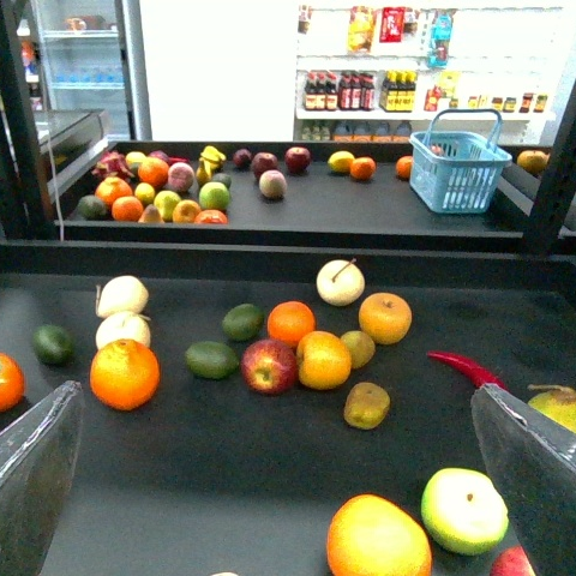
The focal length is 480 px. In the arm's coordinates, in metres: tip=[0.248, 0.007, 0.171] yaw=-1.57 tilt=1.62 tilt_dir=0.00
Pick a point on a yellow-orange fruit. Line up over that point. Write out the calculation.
Yellow-orange fruit: at (377, 539)
Going straight down, the gripper lands: below the image
Offset right in the image ~ 0.113 m
Offset up in the image ~ 0.206 m
Image right, in the arm's axes = (cos(yaw), sin(yaw)) = (cos(-1.57), sin(-1.57)) = (0.001, -1.000)
Image up, in the arm's axes = (-sin(yaw), cos(yaw)) = (1.000, 0.001)
Move = offset right * image right + offset up * image up = 0.113 * (0.001, -1.000) + 0.206 * (1.000, 0.001) = (0.206, -0.113) m
Goal = tip + move = (0.248, 0.007) + (0.206, -0.113) = (0.454, -0.106) m
Length of the move = sqrt(0.206**2 + (-0.113)**2) = 0.235 m
Lined up before moving (within 0.02 m)? 0.235 >= 0.02, so no
